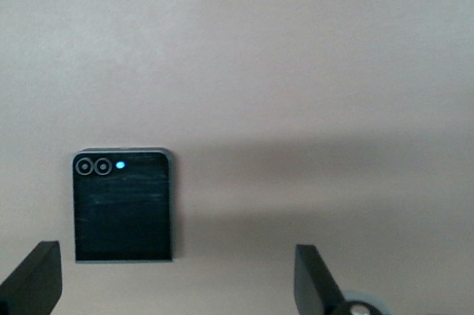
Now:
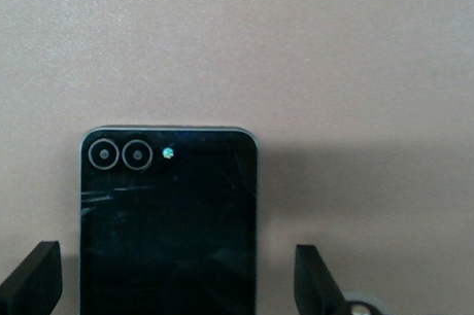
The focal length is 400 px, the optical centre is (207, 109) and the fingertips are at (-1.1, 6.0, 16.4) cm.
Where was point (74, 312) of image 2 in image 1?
[71, 254]
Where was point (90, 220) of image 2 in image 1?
[78, 203]
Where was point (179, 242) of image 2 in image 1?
[132, 214]
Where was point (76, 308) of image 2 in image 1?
[72, 252]
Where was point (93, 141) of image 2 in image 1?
[78, 159]
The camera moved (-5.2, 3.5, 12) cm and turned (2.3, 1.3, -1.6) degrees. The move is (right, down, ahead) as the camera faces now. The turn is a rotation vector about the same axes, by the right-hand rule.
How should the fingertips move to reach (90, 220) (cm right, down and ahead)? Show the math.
In image 1: (78, 203)
Lens distortion: small, but the parallax is too slight for a reliable depth
Depth ≈ 16.3 cm
Right of the camera = (x − centre x) × depth ÷ focal length = (90 − 207) × 16.3 ÷ 400 = -4.8 cm
Down from the camera = (y − centre y) × depth ÷ focal length = (220 − 109) × 16.3 ÷ 400 = 4.5 cm
Offset = (right, down, depth) − fingertips = (-4.8, 4.5, 16.3) − (-1.1, 6.0, 16.4) = (-3.7, -1.5, -0.1) cm
Between the fingers? maybe
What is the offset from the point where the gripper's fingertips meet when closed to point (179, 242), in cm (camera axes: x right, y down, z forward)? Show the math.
In image 1: (132, 214)
Lens distortion: small
Without the rotation = (132, 214) rotated by (-2.3, -1.3, 1.6) degrees = (118, 230)
Parallax in x = 118 − 179 = -61 px
Pixels from centre = 118 − 207 = -89 px
Depth = (focal length × move right − pixels from centre × move ahead) ÷ parallax = (400 × (-5.2) − (-89) × 12) ÷ (-61) = (-2080 − (-1068)) ÷ (-61) = -1012 ÷ (-61) = 16.6 cm
Right of the camera = (x − centre x) × depth ÷ focal length = (179 − 207) × 16.6 ÷ 400 = -1.2 cm
Down from the camera = (y − centre y) × depth ÷ focal length = (242 − 109) × 16.6 ÷ 400 = 5.5 cm
Offset = (right, down, depth) − fingertips = (-1.2, 5.5, 16.6) − (-1.1, 6.0, 16.4) = (-0.1, -0.5, 0.2) cm
Between the fingers? yes
